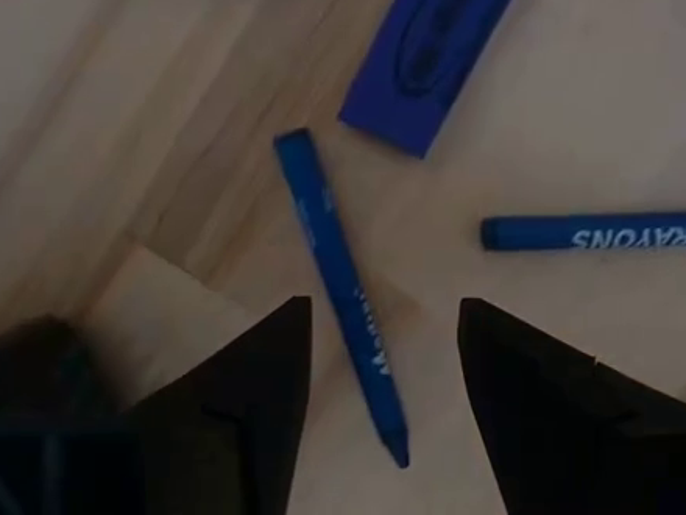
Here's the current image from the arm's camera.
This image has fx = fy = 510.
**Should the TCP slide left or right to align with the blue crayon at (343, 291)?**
Left.

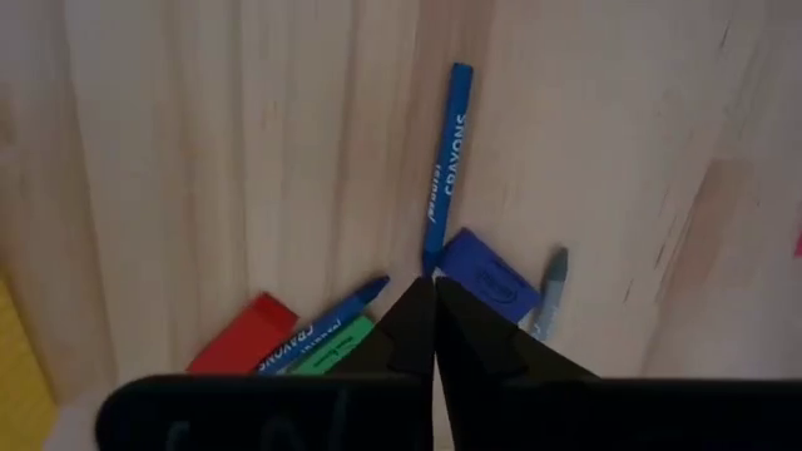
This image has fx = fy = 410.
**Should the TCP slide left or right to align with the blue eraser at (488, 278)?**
Right.

